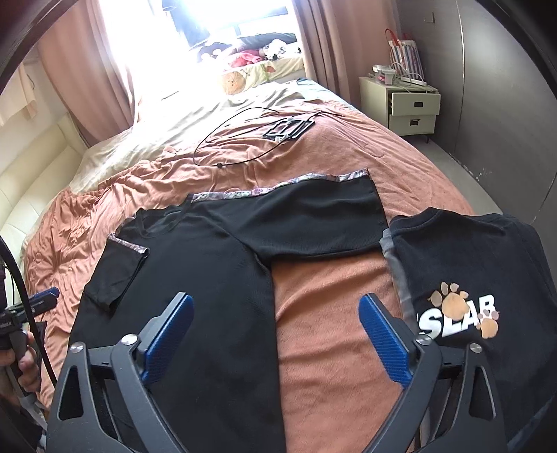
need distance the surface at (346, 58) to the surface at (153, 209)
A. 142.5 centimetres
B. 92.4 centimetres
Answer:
A.
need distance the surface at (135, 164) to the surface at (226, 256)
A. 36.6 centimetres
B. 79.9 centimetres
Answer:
B.
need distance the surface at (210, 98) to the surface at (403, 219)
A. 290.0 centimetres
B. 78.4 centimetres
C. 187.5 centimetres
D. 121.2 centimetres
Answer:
D.
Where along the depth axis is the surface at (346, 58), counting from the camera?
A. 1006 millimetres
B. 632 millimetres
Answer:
A.
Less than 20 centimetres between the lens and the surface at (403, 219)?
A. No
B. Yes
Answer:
A.
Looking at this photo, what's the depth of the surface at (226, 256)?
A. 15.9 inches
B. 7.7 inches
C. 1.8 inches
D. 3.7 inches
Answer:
A.
